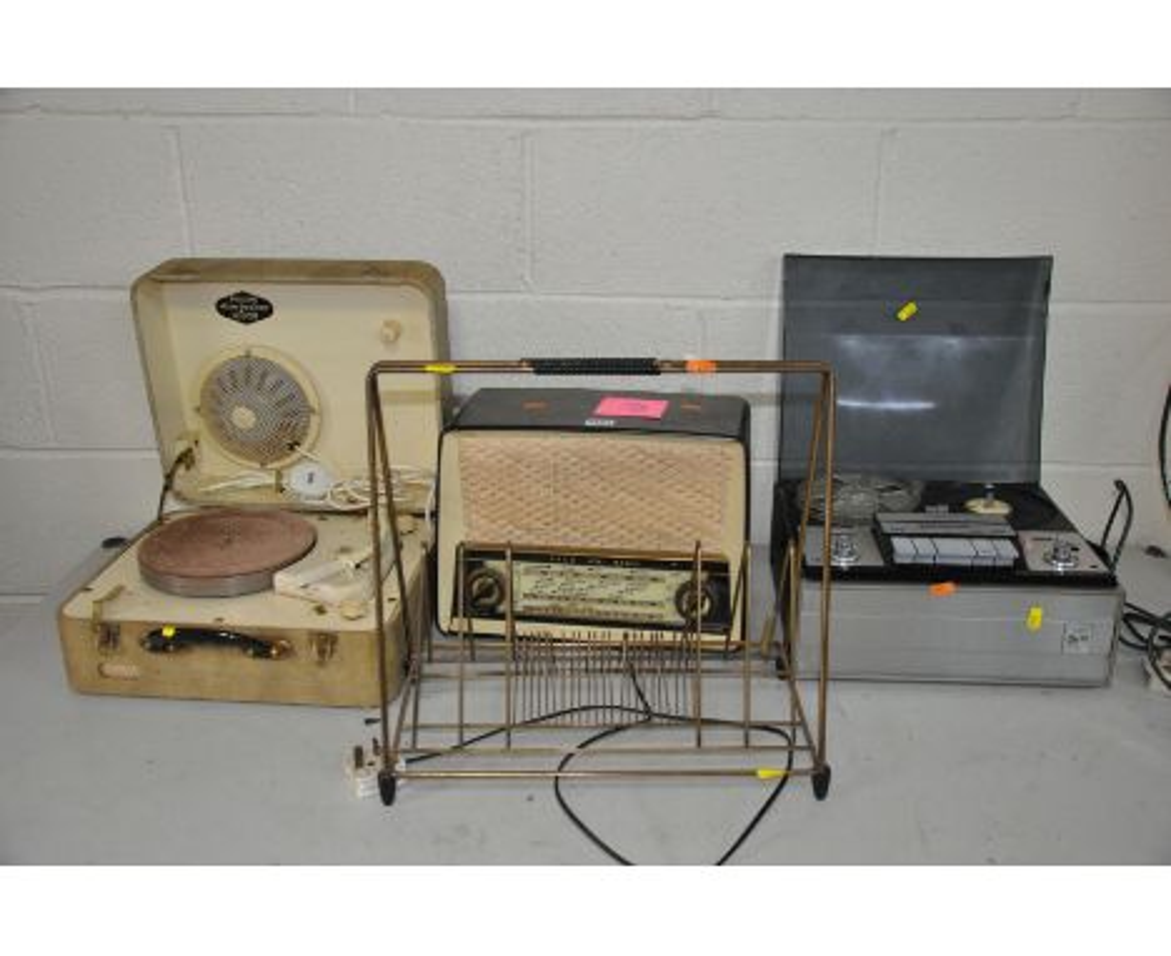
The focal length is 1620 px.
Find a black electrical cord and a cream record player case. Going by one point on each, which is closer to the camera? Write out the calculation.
Black electrical cord: pixel (621, 729), depth ≈ 172.1 cm
Cream record player case: pixel (273, 451), depth ≈ 201.6 cm
Comparison: 172.1 < 201.6
Closer to the camera: black electrical cord
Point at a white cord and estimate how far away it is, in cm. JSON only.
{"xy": [346, 486], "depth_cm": 196.9}
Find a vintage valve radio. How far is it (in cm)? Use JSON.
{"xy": [594, 514], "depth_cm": 178.8}
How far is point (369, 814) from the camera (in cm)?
161.4
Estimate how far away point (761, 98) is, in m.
1.914
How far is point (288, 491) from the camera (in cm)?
200.7
